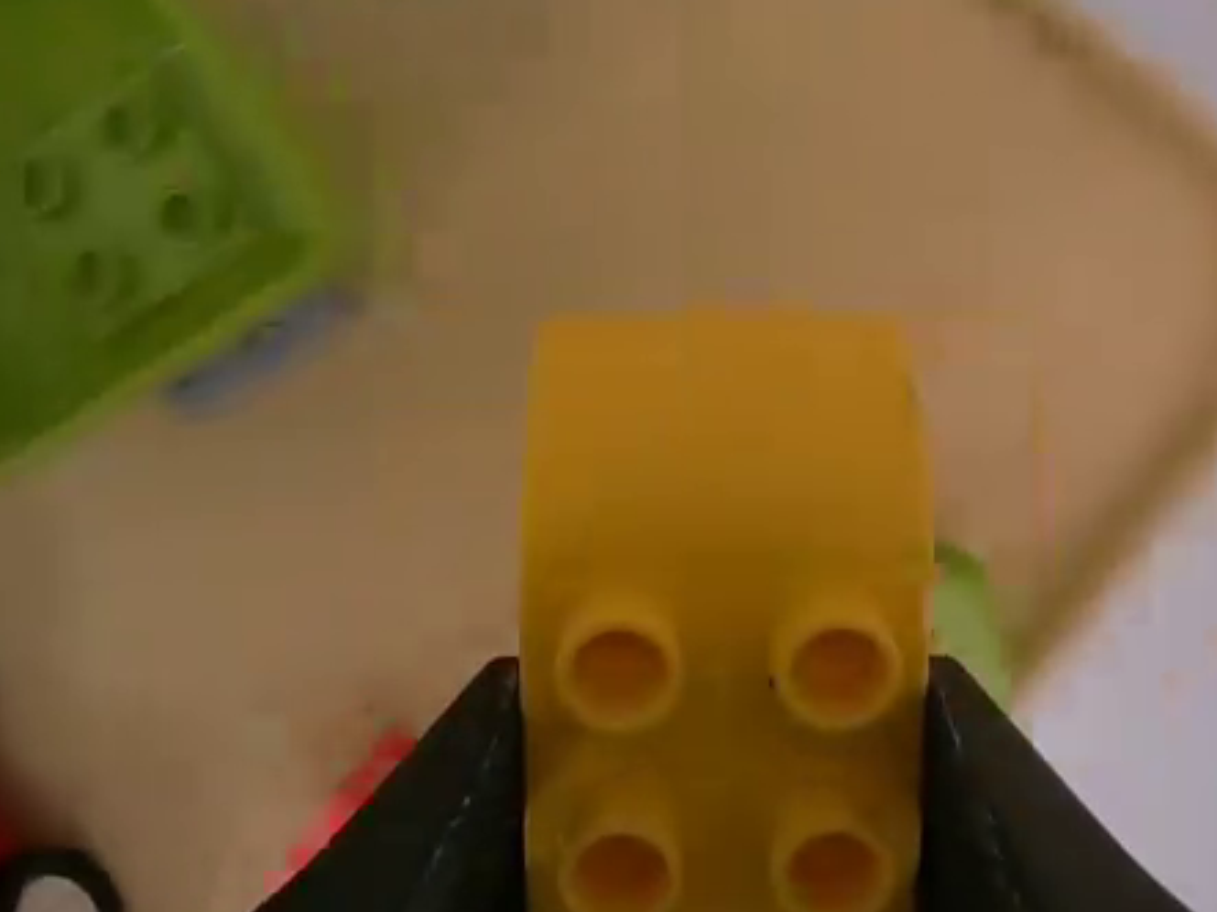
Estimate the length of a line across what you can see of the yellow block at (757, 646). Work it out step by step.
Actual size: about 3.1 cm
Edges: (523, 646), (927, 646)
Size in the image = 927 - 523 = 404 px
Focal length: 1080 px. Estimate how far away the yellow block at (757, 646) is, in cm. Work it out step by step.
Depth = focal length * actual size / size in the image = 1080 * 3.1 / 404 = 8.3 cm
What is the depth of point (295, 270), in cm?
16.2
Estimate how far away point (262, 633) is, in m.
0.189
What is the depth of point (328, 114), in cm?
19.0
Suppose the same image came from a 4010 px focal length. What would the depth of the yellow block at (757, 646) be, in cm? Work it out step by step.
Depth = focal length * actual size / size in the image = 4010 * 3.1 / 404 = 30.8 cm
